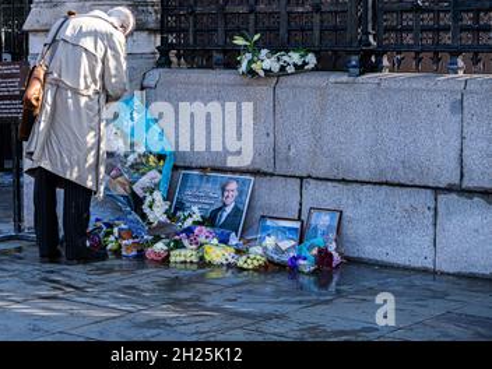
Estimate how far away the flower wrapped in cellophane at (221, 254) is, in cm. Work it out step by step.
Edge pixels: (202, 254), (236, 255)
True size ≈ 23.8 cm
Size in the image = √((236 − 202)² + (255 − 254)²) = 34 px
Focal length ≈ 1250 px
Depth = focal length × true size ÷ size in the image = 1250 × 23.8 ÷ 34 = 875.0 cm
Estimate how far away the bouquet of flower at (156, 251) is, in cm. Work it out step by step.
Edge pixels: (144, 251), (169, 251)
True size ≈ 17.3 cm
Size in the image = 169 − 144 = 25 px
Depth = focal length × true size ÷ size in the image = 1250 × 17.3 ÷ 25 = 865.0 cm
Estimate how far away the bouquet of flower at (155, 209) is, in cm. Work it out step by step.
Edge pixels: (155, 189), (155, 225)
True size ≈ 26.9 cm
Size in the image = 225 − 189 = 36 px
Depth = focal length × true size ÷ size in the image = 1250 × 26.9 ÷ 36 = 934.0 cm
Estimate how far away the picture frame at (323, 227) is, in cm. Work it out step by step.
Edge pixels: (332, 208), (328, 243)
True size ≈ 24.5 cm
Size in the image = √((332 − 328)² + (243 − 208)²) = 35 px
Depth = focal length × true size ÷ size in the image = 1250 × 24.5 ÷ 35 = 875.0 cm
